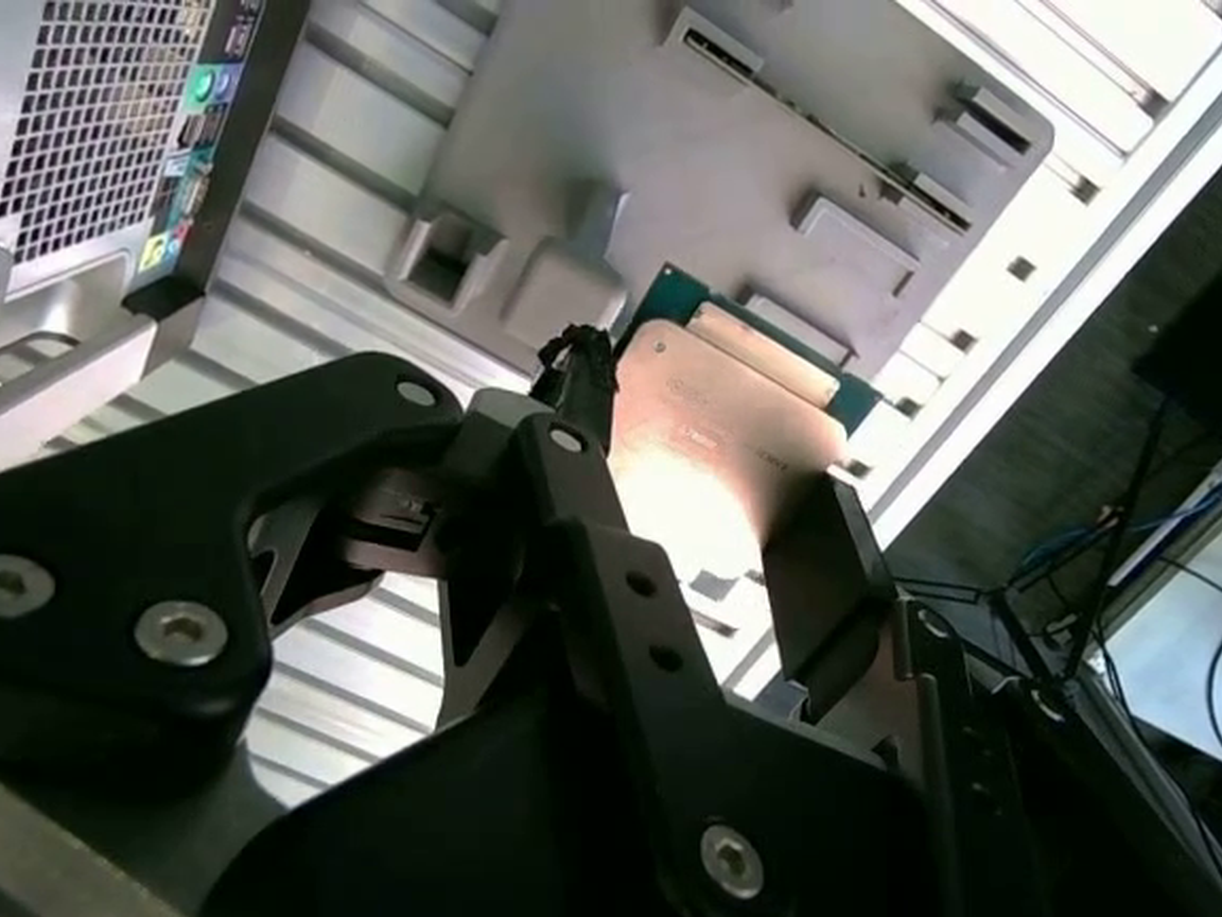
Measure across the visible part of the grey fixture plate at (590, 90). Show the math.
Physical size ≈ 24.9 cm
Opposite edges: (429, 179), (1017, 190)
Apparent size = √((1017 - 429)² + (190 - 179)²) = 588 px
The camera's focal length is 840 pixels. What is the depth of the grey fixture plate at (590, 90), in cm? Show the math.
Distance from the camera = focal length · physical size / apparent size = 840 · 24.9 / 588 = 35.6 cm
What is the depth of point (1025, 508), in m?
1.404
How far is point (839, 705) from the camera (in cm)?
12.0
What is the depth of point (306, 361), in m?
0.400
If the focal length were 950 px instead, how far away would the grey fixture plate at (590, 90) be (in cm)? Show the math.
Distance from the camera = focal length · physical size / apparent size = 950 · 24.9 / 588 = 40.2 cm
